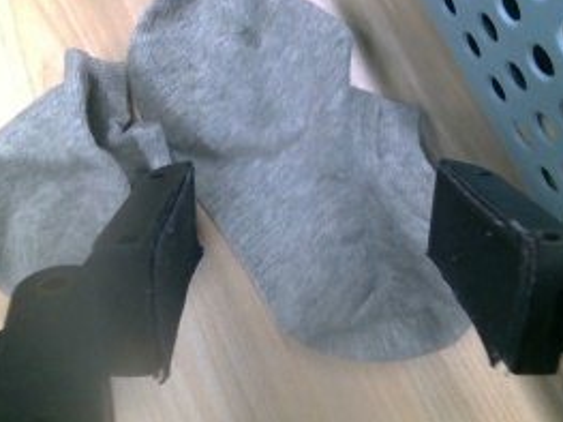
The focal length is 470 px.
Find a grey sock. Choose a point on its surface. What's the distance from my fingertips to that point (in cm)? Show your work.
Where the fingertips would meet: at (310, 193), depth ≈ 11.2 cm
Grey sock: at (315, 174), depth ≈ 15.4 cm
Forward = object depth - fingertip depth = 15.4 - 11.2 = 4.2 cm
Right of the fingertips ≈ 0.5 cm
Down from the fingertips ≈ -0.4 cm
Distance = √(forward² + right² + down²) = √(4.2² + 0.5² + (-0.4)²) = 4.2 cm
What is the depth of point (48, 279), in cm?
6.8
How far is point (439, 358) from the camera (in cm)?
15.5
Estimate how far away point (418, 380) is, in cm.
15.6
